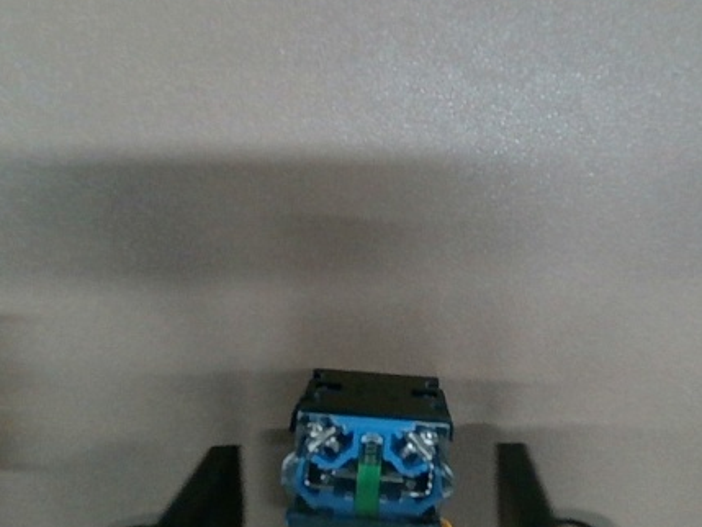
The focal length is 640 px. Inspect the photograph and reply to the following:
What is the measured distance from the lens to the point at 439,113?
0.15 metres

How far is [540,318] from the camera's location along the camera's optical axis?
0.515ft

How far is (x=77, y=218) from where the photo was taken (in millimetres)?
158

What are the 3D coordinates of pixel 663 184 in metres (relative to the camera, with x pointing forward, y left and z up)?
(0.150, -0.077, 0.020)

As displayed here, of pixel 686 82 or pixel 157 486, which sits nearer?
pixel 686 82

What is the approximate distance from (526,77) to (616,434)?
95 mm

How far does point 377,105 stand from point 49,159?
0.08 meters

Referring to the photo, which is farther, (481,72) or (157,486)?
(157,486)

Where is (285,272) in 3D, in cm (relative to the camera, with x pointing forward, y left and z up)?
(15.8, 1.6, -0.2)

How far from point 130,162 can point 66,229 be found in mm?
23

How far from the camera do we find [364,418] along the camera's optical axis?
5.51 inches

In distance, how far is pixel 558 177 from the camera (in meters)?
0.15

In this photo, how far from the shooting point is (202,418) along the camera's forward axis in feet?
0.54

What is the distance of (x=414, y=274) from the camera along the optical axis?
157 millimetres

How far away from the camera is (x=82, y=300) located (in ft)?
0.53

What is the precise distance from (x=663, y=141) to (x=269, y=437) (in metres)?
0.12

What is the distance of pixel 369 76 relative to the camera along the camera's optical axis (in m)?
0.15

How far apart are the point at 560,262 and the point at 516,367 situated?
29 mm

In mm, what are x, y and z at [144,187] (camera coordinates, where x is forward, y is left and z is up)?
(156, 49, 18)

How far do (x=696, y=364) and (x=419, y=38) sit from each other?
0.356 ft

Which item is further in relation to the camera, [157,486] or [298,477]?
[157,486]
